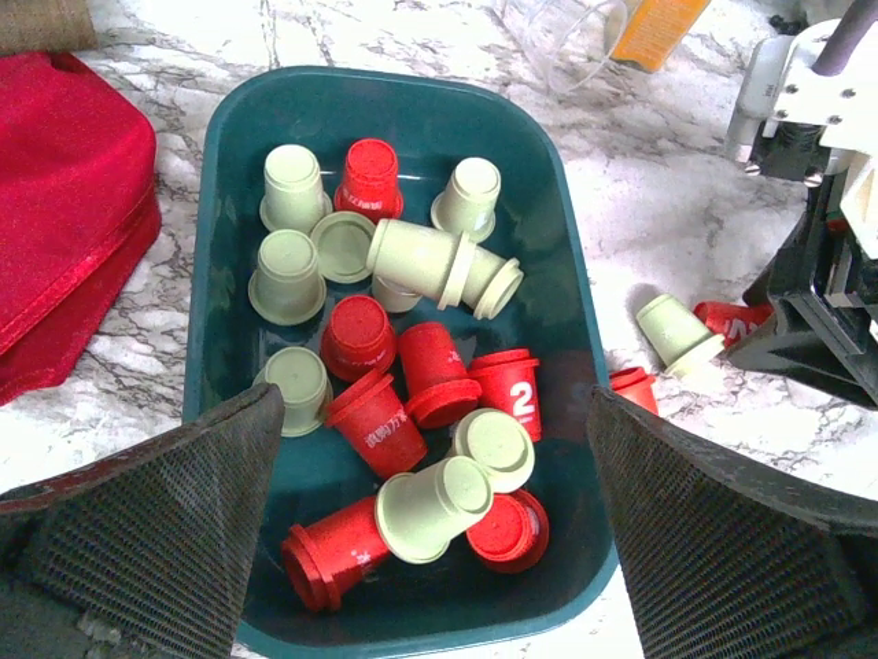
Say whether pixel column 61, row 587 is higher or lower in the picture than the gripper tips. Lower
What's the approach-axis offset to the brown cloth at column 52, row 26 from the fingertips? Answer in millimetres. 180 mm
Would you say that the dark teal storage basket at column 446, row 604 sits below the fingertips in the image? Yes
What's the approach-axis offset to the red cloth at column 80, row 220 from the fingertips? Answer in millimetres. 114 mm
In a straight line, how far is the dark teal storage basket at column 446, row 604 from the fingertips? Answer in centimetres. 11.3 cm
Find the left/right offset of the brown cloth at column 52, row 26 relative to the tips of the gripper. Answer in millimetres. 169 mm to the left
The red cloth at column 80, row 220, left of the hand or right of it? Left
